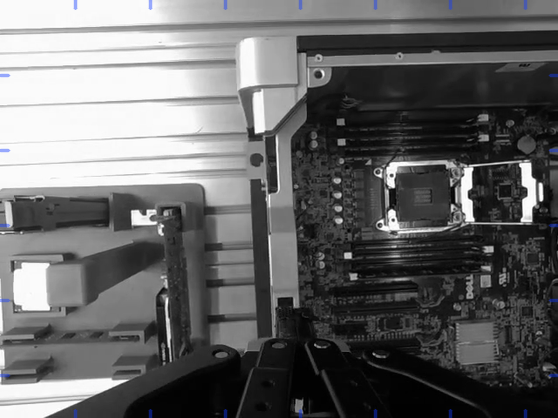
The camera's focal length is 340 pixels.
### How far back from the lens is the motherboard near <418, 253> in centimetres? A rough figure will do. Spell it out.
thirty-six centimetres

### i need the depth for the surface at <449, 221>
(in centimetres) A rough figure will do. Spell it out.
thirty-six centimetres

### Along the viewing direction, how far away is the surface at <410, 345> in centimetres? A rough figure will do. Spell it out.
thirty-seven centimetres

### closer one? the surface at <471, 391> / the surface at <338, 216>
the surface at <471, 391>

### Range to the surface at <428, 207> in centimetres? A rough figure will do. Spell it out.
thirty-six centimetres

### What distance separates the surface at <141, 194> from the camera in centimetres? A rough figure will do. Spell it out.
thirty-seven centimetres

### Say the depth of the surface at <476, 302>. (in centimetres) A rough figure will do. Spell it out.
thirty-seven centimetres

